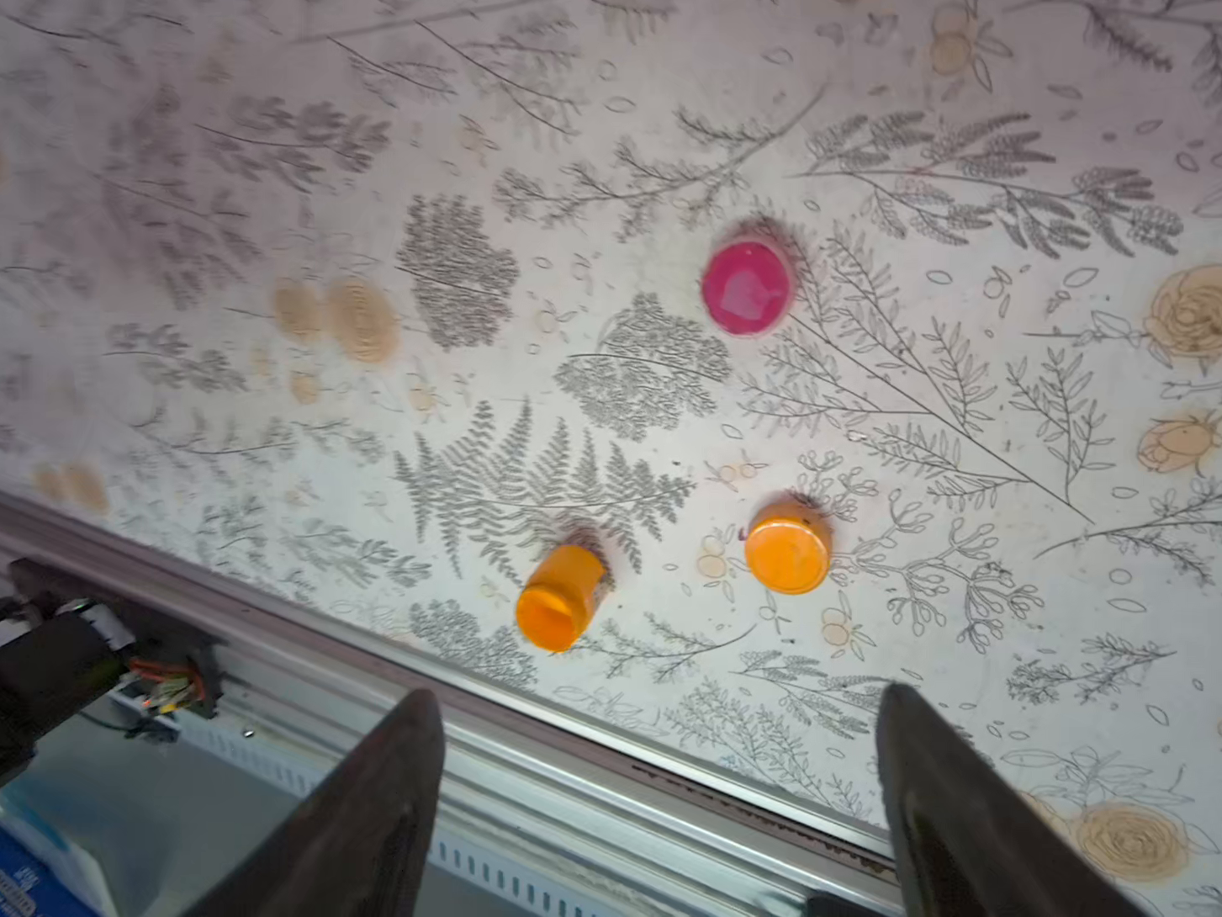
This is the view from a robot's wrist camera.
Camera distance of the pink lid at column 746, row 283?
approx. 198 mm
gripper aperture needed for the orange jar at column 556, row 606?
approx. 31 mm
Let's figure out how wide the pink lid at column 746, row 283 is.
approx. 30 mm
